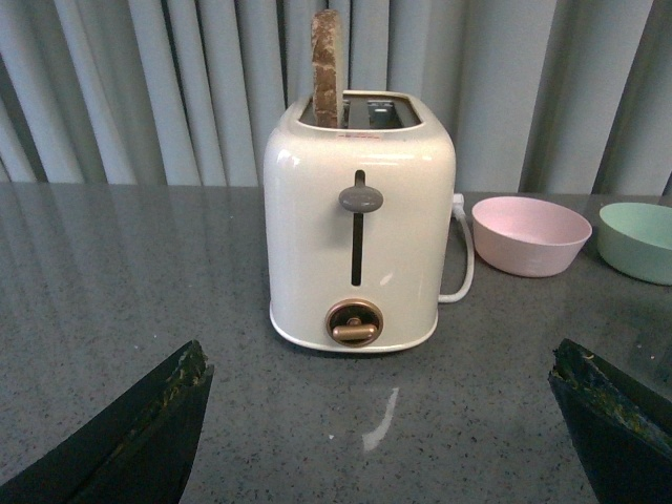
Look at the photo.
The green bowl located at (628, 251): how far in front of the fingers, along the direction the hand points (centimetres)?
About 28.3 cm along the axis.
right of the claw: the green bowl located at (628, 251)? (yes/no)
Yes.
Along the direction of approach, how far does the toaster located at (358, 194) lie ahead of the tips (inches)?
5.3 in or so.
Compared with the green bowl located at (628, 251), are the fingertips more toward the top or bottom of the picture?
The fingertips are nearer the bottom of the picture than the green bowl located at (628, 251).
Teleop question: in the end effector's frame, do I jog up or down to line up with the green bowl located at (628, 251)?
The gripper should go down.
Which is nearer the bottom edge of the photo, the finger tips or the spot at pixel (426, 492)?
The spot at pixel (426, 492) is closer to the bottom edge than the finger tips.
